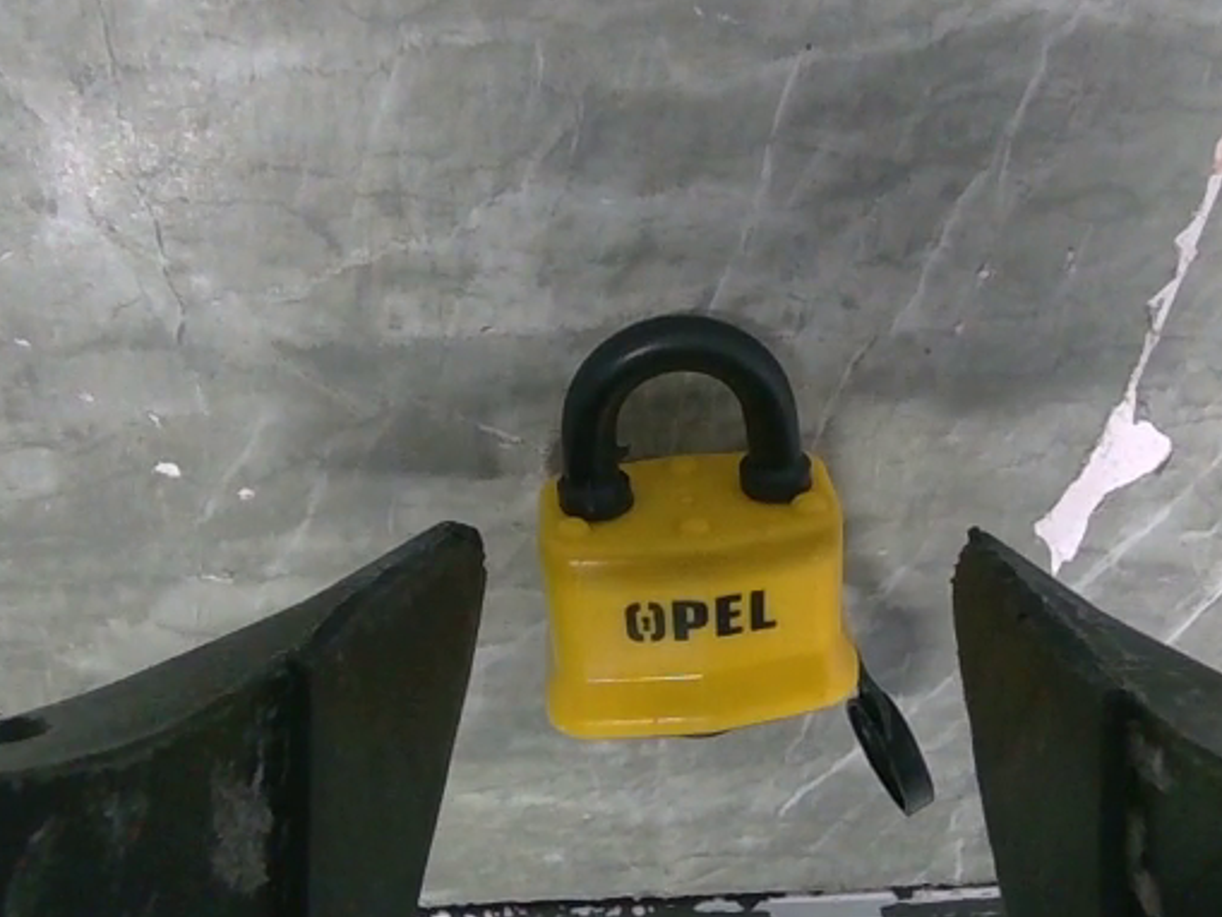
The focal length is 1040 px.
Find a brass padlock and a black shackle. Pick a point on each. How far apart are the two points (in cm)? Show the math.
Brass padlock: at (695, 543), depth ≈ 14.6 cm
Black shackle: at (680, 344), depth ≈ 14.0 cm
Difference across the image ≈ 2.8 cm
Depth difference = 14.6 - 14.0 = 0.6 cm
Straight-line distance = √(difference across the image² + depth difference²) = √(2.8² + 0.6²) = 2.9 cm
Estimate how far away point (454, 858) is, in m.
0.218
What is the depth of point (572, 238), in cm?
14.3
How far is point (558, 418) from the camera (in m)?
0.159
